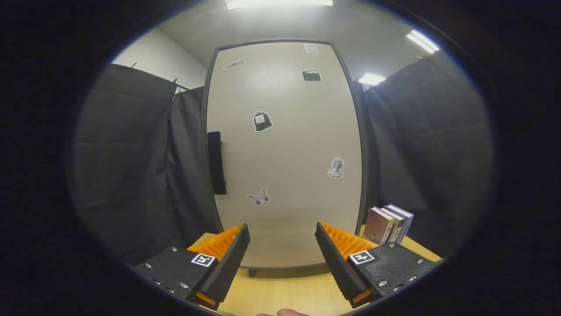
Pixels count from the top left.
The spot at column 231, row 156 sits 11.8 in from the camera.
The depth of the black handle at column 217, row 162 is 11.5 in.
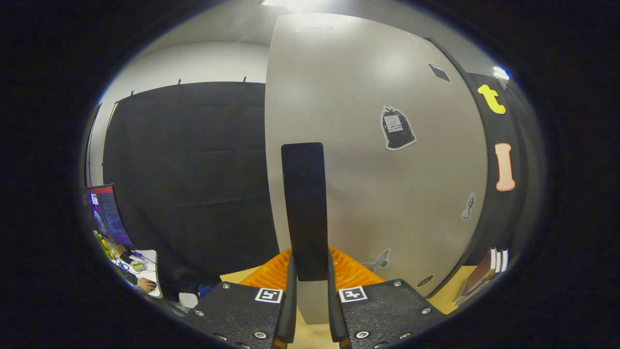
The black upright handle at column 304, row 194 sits 4.6 in from the camera.
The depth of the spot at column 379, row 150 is 5.7 in.
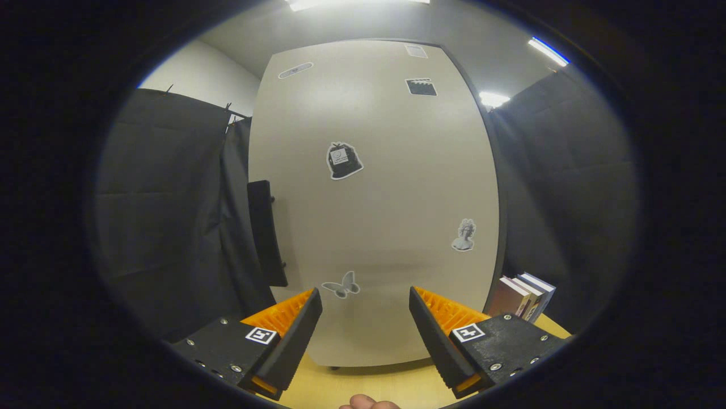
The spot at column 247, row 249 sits 32.0 in from the camera.
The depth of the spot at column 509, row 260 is 28.5 in.
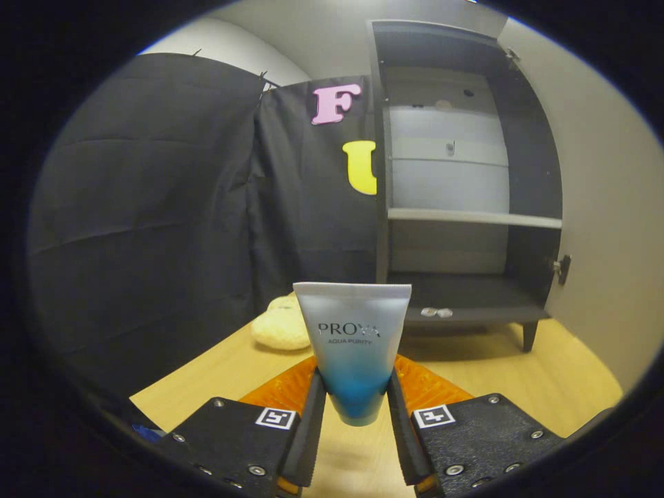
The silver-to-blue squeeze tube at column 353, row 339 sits 3.7 in from the camera.
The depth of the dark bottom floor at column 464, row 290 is 16.7 in.
